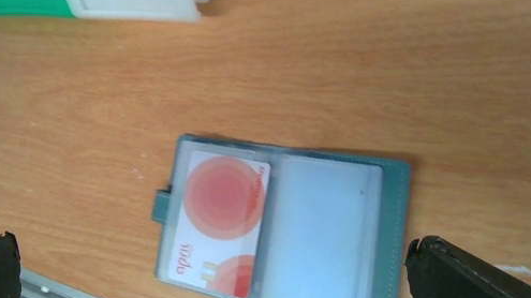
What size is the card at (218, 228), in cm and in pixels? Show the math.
Actual size: about 8.5 cm
Edge pixels: (207, 288), (233, 157)
Apparent size = sqrt((233 - 207)^2 + (288 - 157)^2) = 134 px
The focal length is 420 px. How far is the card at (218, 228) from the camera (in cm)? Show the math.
Distance = focal length * actual size / apparent size = 420 * 8.5 / 134 = 26.6 cm
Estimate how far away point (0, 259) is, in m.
0.088
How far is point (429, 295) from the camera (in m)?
0.084
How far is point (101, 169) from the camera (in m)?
0.343
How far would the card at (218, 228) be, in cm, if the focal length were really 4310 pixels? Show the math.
Distance = focal length * actual size / apparent size = 4310 * 8.5 / 134 = 273.4 cm
